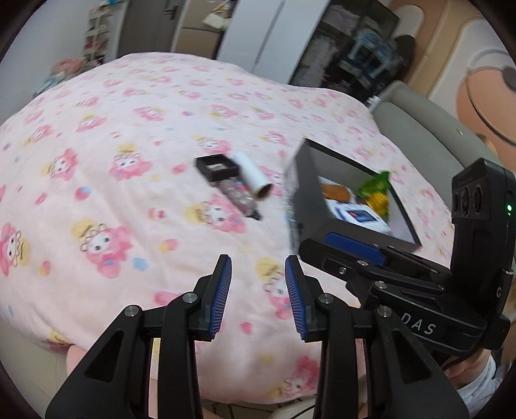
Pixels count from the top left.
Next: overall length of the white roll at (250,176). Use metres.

The object referred to as the white roll at (250,176) is roughly 0.12 m long.

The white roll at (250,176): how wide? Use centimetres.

A grasp on the white roll at (250,176) requires a jaw opening of about 4 cm.

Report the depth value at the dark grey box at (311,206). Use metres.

The dark grey box at (311,206) has a depth from the camera of 0.32 m.

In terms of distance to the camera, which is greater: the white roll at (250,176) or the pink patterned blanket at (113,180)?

Of the pair the white roll at (250,176) and the pink patterned blanket at (113,180), the one farther out is the white roll.

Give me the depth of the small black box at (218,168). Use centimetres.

From where the picture was taken, the small black box at (218,168) is about 36 cm away.

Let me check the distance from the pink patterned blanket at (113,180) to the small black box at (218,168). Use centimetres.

A string stretched from the pink patterned blanket at (113,180) to the small black box at (218,168) would measure 20 cm.

